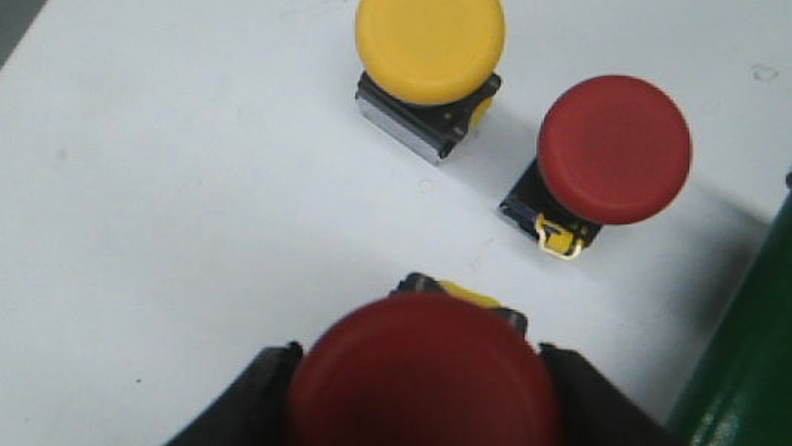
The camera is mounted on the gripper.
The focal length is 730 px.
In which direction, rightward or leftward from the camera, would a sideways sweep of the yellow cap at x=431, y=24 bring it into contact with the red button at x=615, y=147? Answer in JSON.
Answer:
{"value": "rightward"}
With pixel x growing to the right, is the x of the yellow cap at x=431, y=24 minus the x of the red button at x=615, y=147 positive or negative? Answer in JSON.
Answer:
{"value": "negative"}
